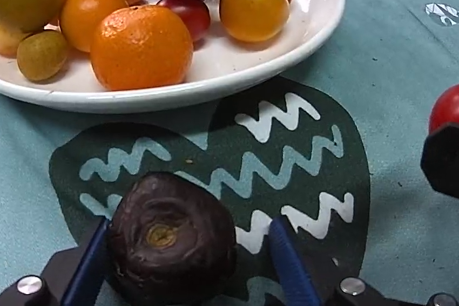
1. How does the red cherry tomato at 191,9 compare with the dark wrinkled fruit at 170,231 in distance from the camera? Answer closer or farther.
Farther.
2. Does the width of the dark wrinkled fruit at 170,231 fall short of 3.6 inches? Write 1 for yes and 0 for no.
1
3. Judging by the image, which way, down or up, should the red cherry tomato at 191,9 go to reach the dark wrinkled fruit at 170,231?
Down.
